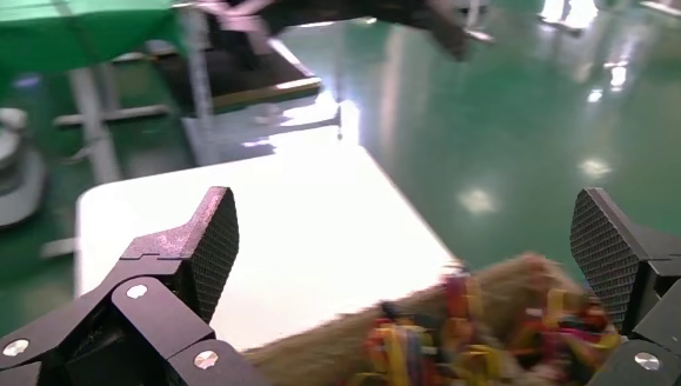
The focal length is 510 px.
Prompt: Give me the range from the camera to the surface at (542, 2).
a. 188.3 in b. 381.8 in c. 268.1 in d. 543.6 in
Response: a

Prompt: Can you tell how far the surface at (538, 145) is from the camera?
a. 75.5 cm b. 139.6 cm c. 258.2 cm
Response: c

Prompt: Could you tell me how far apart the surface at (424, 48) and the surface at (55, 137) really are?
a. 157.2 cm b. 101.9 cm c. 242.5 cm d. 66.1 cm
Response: c

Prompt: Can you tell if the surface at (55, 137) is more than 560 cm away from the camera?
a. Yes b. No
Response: b

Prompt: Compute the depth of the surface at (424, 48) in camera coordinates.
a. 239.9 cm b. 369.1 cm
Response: b

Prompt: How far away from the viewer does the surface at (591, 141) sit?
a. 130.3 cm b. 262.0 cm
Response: b

